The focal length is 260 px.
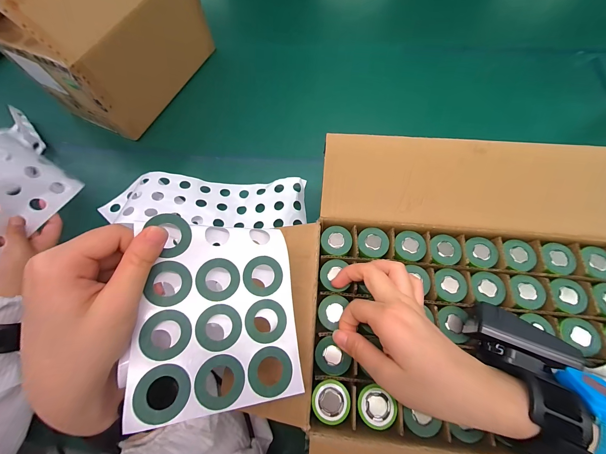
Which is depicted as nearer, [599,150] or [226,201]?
[599,150]

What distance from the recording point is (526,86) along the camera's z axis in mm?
558

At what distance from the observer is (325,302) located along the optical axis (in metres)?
0.255

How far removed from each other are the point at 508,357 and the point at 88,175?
2.242 feet

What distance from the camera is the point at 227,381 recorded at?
176 mm

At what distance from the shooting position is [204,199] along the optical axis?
44.7cm

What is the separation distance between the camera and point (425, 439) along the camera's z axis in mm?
211

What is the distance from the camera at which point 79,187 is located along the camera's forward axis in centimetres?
43.1

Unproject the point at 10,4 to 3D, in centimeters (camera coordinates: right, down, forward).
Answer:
(-36.8, -28.0, 32.9)

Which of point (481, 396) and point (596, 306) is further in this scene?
point (596, 306)

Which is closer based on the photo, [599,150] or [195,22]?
[599,150]

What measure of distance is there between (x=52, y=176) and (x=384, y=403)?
53.4 cm

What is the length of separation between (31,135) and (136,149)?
0.641 feet

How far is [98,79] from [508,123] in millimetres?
787

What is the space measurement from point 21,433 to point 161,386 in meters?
0.327

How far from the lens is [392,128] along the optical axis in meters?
0.686

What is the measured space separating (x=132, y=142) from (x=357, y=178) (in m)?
0.473

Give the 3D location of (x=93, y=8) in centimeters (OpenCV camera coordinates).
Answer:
(-31.9, -33.3, 39.8)

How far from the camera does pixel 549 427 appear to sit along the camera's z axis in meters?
0.157

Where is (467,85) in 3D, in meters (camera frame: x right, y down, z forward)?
(0.380, -0.327, 0.603)

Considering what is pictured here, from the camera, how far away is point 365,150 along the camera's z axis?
28.3 cm

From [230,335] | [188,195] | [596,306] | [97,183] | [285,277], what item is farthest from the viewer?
[97,183]

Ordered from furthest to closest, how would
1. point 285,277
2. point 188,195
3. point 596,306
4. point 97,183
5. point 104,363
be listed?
point 97,183 > point 188,195 > point 596,306 > point 285,277 > point 104,363
